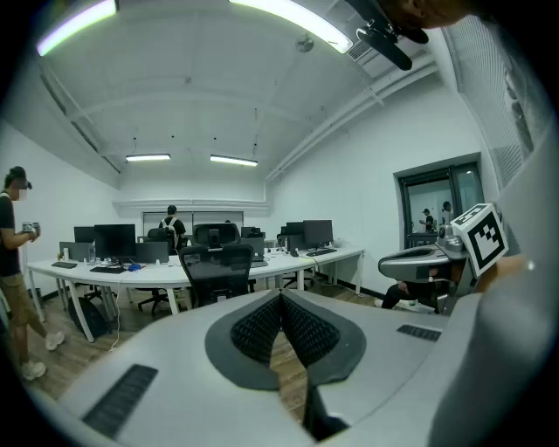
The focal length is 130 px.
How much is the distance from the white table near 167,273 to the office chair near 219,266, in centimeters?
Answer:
59.3cm
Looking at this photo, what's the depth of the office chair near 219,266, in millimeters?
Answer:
873mm
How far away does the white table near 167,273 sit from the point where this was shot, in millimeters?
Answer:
926mm
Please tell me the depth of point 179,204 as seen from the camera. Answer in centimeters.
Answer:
358.6cm
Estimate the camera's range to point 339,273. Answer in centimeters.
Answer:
229.3cm
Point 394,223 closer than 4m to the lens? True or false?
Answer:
True
